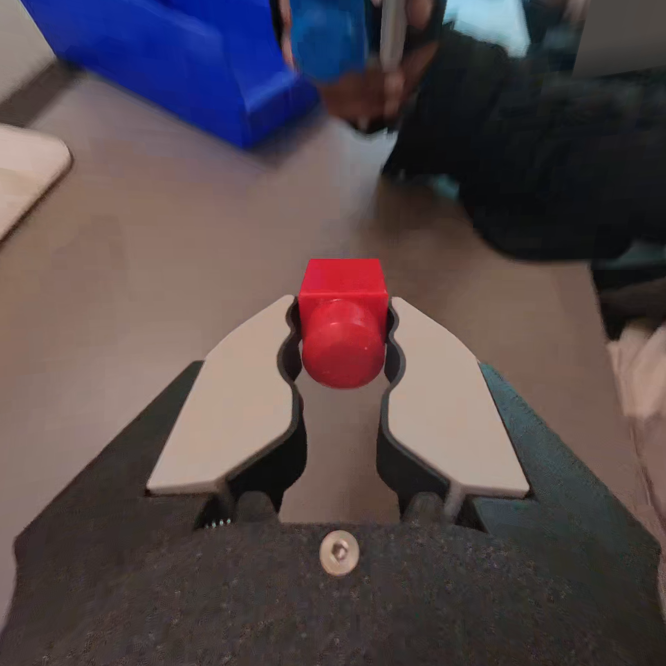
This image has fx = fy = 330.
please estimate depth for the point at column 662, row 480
9.2 inches
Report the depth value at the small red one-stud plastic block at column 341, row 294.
4.4 inches
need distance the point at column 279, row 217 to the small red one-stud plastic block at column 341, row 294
8.8 inches
